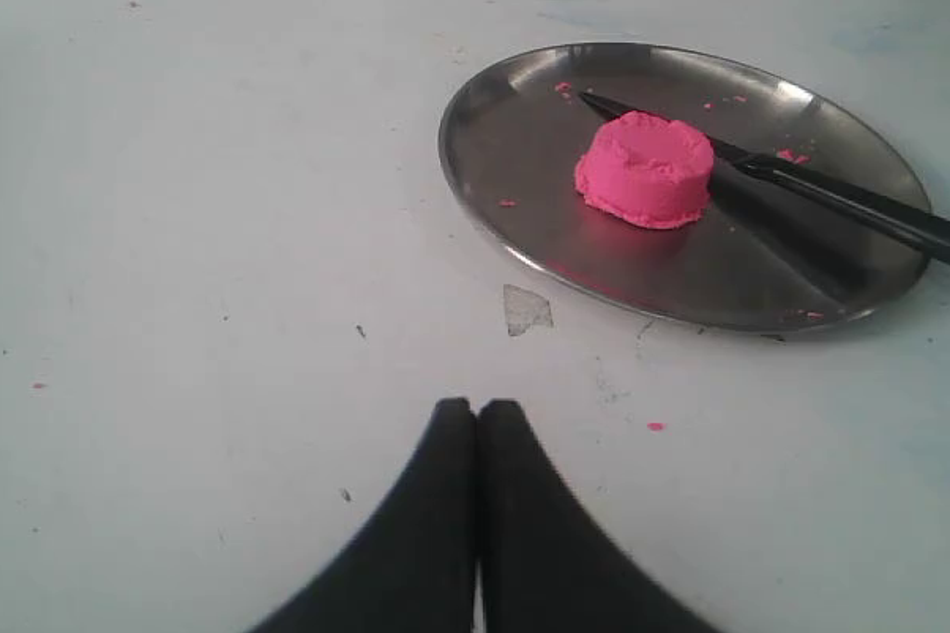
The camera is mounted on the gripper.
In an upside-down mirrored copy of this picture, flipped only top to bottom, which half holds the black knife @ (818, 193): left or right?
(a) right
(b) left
a
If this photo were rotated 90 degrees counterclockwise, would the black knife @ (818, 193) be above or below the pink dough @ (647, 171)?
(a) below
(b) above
b
